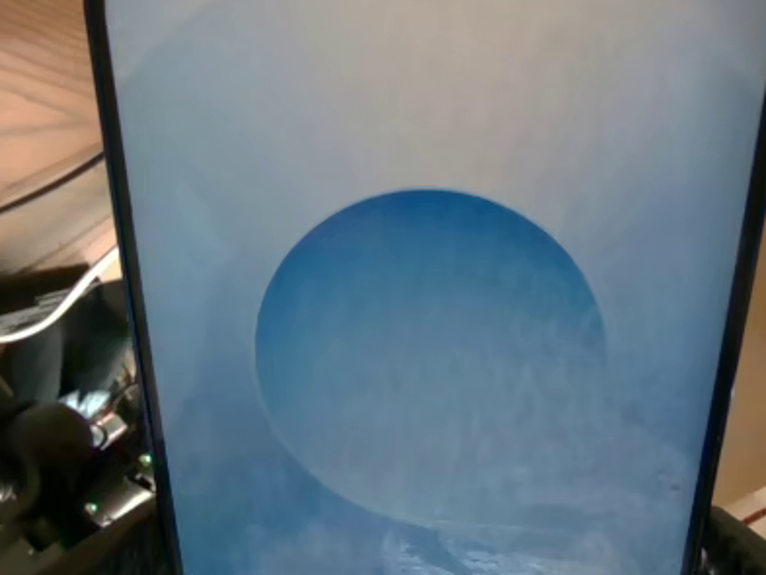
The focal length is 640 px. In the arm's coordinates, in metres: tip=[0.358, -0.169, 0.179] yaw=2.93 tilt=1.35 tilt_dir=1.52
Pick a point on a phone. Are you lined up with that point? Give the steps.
Phone: pixel (443, 149)
Going straight down, the gripper lands at: (430, 538)
Offset right in the picture ~ 0.033 m
Offset up in the picture ~ 0.014 m
Picture right, in the arm's axes = (cos(yaw), sin(yaw)) = (cos(2.93), sin(2.93)) = (-0.978, 0.210)
Picture up, in the arm's axes = (-sin(yaw), cos(yaw)) = (-0.210, -0.978)
Move = offset right * picture right + offset up * picture up = 0.033 * (-0.978, 0.210) + 0.014 * (-0.210, -0.978) = (-0.035, -0.007) m
Goal = tip + move = (0.358, -0.169) + (-0.035, -0.007) = (0.323, -0.176) m
Length of the move = sqrt((-0.035)**2 + (-0.007)**2) = 0.036 m
Lined up (within 0.02 m)? 0.036 >= 0.02, so no
